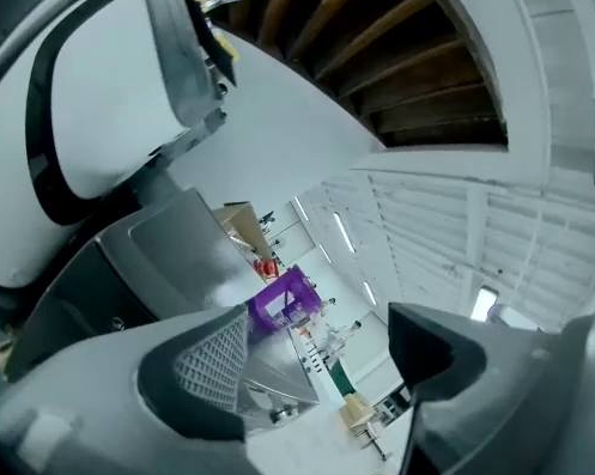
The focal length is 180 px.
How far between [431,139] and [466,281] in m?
1.687

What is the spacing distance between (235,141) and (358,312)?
22.303 ft

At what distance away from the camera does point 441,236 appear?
1.891m

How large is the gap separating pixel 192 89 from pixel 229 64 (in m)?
0.133

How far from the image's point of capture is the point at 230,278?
19.73 inches

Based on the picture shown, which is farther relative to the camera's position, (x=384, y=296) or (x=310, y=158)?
(x=384, y=296)

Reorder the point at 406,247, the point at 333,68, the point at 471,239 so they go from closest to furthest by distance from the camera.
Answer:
1. the point at 333,68
2. the point at 471,239
3. the point at 406,247

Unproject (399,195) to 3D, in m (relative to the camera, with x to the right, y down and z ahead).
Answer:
(1.404, -0.571, 2.209)

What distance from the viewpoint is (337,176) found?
3561 millimetres

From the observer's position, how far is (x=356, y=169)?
2383mm

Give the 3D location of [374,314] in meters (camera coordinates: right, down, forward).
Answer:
(2.696, 2.860, 6.013)

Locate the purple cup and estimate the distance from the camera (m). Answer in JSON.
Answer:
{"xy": [283, 300], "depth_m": 0.509}

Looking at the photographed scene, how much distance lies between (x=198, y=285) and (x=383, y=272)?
449.5 centimetres

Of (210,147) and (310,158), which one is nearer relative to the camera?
(210,147)

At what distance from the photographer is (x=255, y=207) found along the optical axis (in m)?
1.671

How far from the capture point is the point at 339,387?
4547mm

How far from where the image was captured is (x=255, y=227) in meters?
1.316

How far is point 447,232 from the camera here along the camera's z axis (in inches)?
69.60
